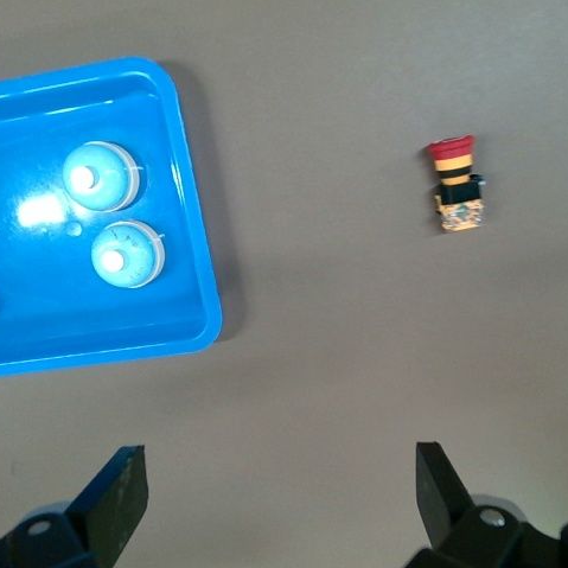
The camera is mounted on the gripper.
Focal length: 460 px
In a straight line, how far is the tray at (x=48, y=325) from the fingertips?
16.0 inches
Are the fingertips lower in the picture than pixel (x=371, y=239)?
yes
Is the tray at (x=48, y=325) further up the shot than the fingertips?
yes
